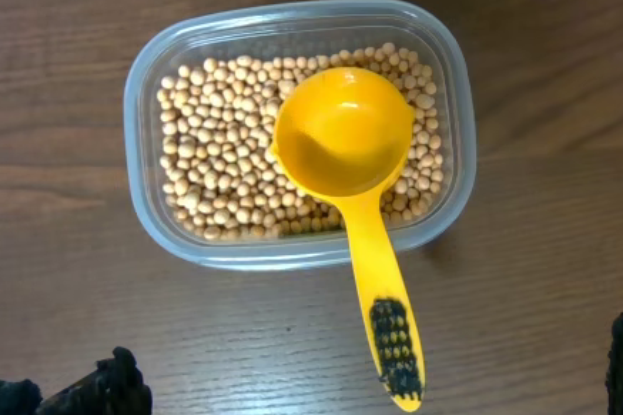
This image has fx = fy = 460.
Question: Distance and direction, both horizontal and vertical, from the gripper's aim to the yellow scoop (inches)?
Answer: Just 0.4 in left and 0.8 in up.

Question: How far in front of the end effector tip, along its axis, is the yellow scoop (inches)?
Answer: 6.1 in along the approach axis.

